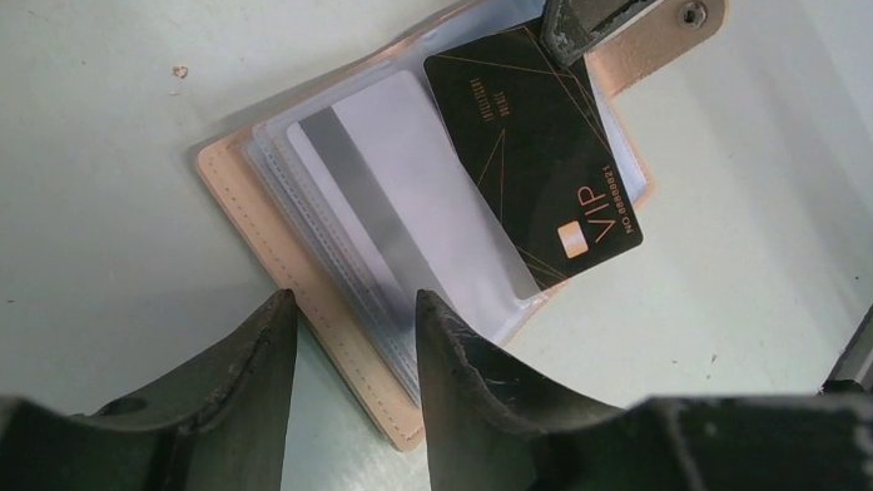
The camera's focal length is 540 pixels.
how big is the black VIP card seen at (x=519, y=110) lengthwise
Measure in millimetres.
84
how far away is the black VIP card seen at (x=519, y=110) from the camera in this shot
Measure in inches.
7.0
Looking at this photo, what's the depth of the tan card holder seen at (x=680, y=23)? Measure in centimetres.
19.7
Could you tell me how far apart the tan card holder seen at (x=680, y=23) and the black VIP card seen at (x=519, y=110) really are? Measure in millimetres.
78
